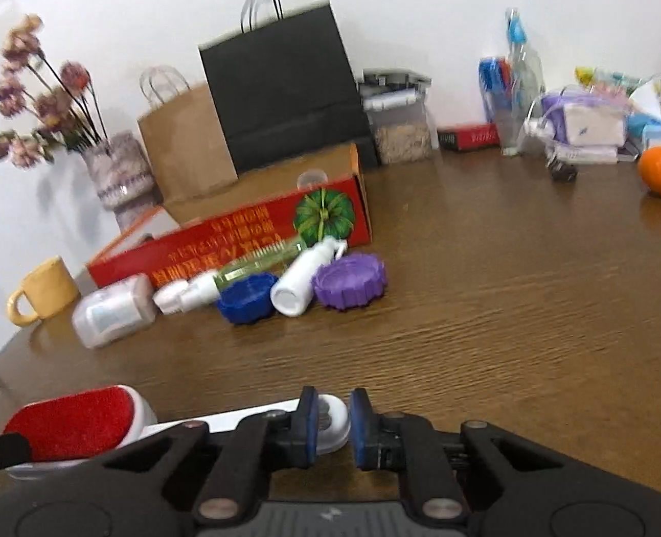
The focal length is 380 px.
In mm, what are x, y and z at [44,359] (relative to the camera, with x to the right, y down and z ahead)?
(-359, 103, 367)

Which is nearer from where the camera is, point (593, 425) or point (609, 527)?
point (609, 527)

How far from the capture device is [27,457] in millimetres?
138

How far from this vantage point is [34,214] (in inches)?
34.59

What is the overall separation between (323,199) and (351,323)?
13.9 centimetres

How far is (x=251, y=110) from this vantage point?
2.074ft

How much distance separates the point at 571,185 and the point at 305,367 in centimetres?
36.8

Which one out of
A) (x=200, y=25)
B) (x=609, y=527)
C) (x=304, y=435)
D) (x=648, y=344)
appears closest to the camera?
(x=609, y=527)

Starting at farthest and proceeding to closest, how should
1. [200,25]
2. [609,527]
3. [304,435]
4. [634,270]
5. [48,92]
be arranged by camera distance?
[200,25], [48,92], [634,270], [304,435], [609,527]

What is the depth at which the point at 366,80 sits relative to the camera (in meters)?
0.611

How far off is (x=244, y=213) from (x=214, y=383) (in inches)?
6.87

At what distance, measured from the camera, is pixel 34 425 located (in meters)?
0.160

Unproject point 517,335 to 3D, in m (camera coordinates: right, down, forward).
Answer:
(0.107, 0.037, 0.197)

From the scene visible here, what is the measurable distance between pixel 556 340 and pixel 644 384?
0.060m

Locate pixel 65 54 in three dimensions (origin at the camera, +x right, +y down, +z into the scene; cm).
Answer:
(-65.7, -56.1, 66.7)

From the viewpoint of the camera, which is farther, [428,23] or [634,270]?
[428,23]

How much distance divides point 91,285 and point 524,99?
86.8 centimetres

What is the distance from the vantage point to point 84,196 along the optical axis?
2.779ft

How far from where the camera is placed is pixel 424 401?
177 mm

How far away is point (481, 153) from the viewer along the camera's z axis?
59.4 centimetres

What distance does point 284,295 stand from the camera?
0.282 metres

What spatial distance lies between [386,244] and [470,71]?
1.753 feet

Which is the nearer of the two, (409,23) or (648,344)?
(648,344)
